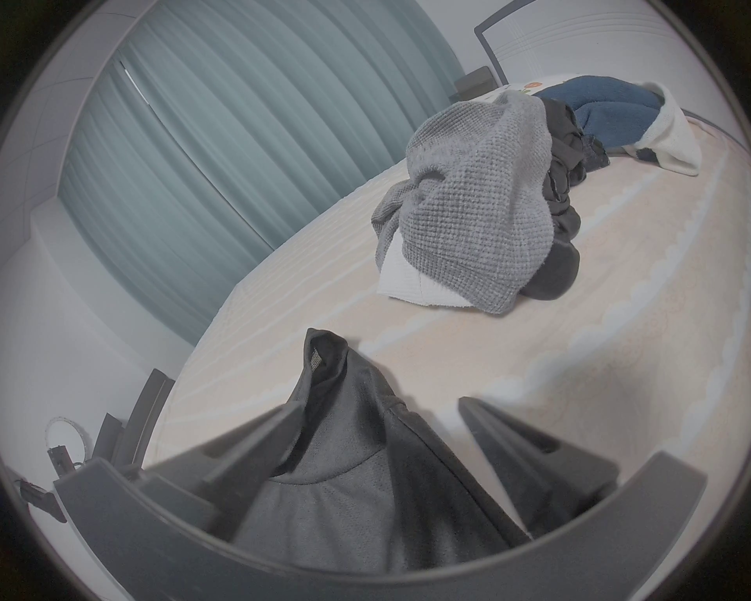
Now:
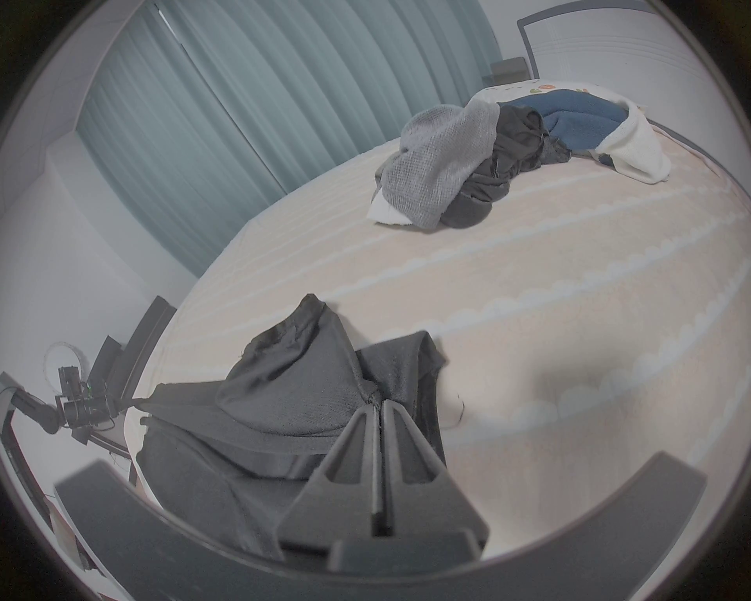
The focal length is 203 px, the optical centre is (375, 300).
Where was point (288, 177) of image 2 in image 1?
[273, 232]
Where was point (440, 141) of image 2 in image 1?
[507, 148]
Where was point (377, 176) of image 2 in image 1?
[376, 222]
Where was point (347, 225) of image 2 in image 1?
[348, 300]
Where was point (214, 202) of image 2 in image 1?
[200, 267]
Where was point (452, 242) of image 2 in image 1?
[552, 334]
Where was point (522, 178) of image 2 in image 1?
[578, 195]
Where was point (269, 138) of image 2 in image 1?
[247, 195]
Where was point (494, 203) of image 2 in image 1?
[575, 245]
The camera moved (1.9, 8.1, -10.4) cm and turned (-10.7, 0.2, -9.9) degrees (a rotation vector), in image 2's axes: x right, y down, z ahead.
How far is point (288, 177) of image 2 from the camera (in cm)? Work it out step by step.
In image 1: (273, 232)
Lens distortion: too large to triangulate
Depth by eye ≈ 125.3 cm
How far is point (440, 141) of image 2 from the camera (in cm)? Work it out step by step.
In image 1: (507, 148)
Lens distortion: too large to triangulate
Depth by eye ≈ 17.0 cm
